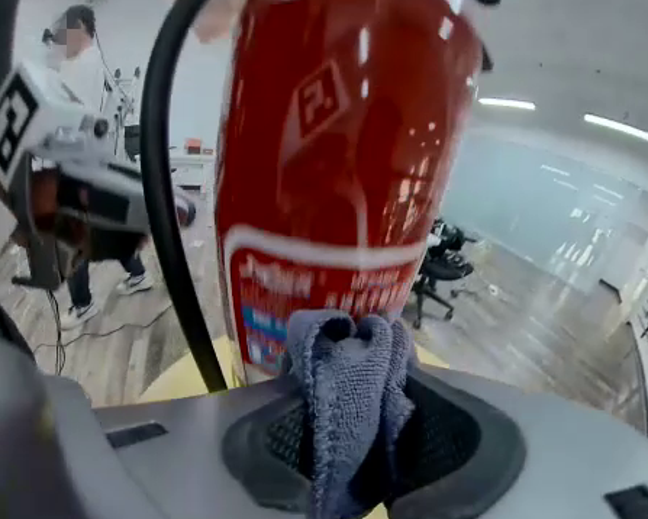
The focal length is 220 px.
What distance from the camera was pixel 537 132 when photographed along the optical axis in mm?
2914

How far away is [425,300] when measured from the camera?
1.827m

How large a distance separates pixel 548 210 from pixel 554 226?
0.366 metres

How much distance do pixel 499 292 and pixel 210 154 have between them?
12.087 feet

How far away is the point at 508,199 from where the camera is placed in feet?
12.298

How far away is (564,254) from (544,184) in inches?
61.58

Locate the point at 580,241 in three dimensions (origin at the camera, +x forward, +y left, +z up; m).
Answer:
(2.407, -4.824, 0.347)

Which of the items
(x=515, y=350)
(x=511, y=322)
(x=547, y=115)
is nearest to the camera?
(x=515, y=350)

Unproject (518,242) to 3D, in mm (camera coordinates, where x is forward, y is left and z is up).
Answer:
(3605, -4205, 369)

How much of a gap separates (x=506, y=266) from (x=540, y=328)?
1.757 metres

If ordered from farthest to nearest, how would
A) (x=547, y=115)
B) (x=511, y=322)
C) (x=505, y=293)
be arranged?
(x=547, y=115)
(x=505, y=293)
(x=511, y=322)

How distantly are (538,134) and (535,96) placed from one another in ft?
2.779

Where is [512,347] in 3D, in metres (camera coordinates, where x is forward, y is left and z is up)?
(1.340, -1.544, -0.772)

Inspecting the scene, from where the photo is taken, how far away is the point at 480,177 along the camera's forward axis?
4.304m

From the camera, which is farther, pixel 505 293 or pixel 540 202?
pixel 540 202

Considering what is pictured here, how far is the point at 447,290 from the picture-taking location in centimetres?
202.9

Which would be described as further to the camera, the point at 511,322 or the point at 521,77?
the point at 521,77

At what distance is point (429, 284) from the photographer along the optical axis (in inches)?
68.45

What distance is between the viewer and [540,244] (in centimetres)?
317.3

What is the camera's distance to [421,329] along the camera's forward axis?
4.946ft

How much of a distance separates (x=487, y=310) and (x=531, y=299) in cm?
110.3

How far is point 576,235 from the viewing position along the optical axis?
247.6 centimetres
